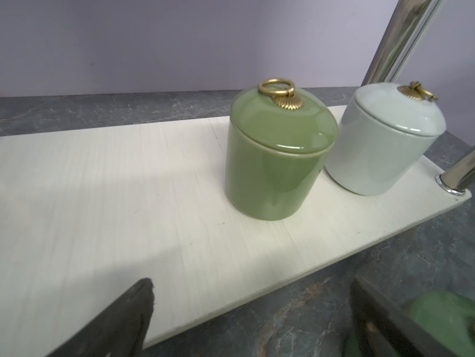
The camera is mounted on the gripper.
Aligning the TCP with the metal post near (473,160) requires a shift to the right.
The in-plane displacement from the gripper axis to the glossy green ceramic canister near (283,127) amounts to 22 mm right and 58 mm up.
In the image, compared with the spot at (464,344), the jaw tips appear higher.
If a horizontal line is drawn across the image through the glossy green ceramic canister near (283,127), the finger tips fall below it.
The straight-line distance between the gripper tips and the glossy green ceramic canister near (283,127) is 85 mm.
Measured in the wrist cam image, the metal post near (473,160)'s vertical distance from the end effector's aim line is 7 mm up.
